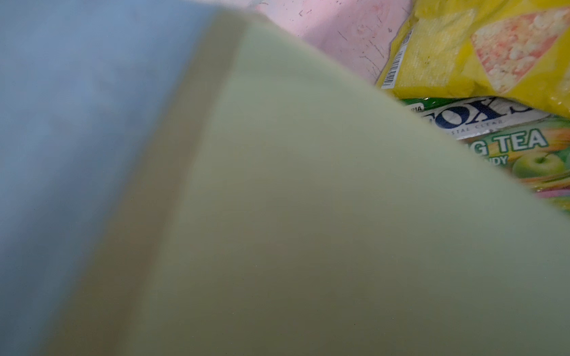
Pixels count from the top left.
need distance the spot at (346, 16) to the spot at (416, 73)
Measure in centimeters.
roughly 12.4 cm
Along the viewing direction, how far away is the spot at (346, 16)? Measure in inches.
Estimated at 10.2 in.
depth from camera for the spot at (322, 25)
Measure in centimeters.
Estimated at 27.8 cm.
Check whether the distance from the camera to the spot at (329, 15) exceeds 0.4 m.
no
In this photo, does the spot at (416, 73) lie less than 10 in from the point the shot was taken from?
yes
